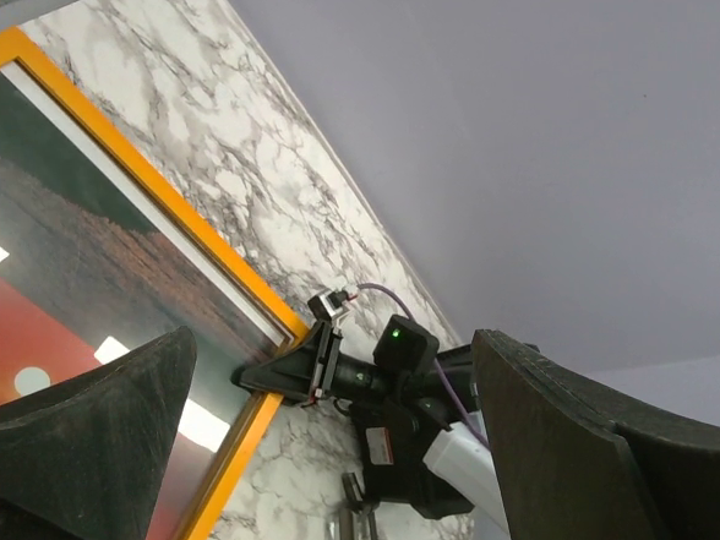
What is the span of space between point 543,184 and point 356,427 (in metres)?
0.522

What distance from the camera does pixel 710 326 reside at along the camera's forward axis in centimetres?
94.6

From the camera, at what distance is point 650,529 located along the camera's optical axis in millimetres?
63

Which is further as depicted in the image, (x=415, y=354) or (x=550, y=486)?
(x=415, y=354)

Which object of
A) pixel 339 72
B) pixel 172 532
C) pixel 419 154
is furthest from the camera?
pixel 419 154

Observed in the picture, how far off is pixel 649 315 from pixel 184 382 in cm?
104.9

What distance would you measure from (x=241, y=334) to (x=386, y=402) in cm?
19.7

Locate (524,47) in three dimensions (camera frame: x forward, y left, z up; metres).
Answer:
(0.703, -0.240, 0.324)

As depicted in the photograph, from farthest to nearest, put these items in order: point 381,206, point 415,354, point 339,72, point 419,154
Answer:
point 381,206, point 419,154, point 339,72, point 415,354

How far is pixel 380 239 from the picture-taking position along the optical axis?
0.971m

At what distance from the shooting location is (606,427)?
0.075 m

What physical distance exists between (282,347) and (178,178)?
252mm

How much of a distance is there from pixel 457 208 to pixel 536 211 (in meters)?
0.145

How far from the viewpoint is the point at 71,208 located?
477 millimetres

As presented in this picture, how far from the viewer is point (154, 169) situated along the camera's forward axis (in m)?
0.540

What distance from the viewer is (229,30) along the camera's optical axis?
745mm

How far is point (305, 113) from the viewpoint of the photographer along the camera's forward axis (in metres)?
0.861

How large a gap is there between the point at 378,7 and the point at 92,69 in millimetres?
413

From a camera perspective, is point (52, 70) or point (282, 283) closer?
point (52, 70)

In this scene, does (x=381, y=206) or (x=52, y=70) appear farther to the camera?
(x=381, y=206)

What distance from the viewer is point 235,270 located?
1.949 feet

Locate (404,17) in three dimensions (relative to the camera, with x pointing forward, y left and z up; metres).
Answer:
(0.721, -0.066, 0.376)

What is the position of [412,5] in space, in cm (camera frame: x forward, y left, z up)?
(70.8, -7.6, 38.7)
